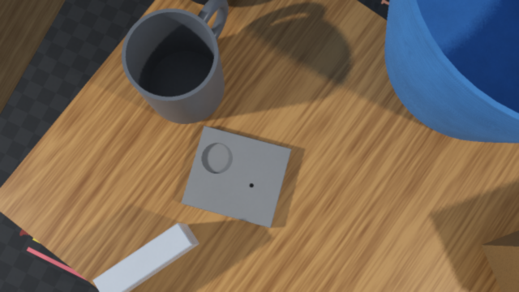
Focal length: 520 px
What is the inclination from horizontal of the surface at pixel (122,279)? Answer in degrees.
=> 0°
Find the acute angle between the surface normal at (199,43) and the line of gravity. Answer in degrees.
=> 89°
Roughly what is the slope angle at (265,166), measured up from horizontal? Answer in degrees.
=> 0°
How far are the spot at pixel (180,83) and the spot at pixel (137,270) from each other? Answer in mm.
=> 177 mm
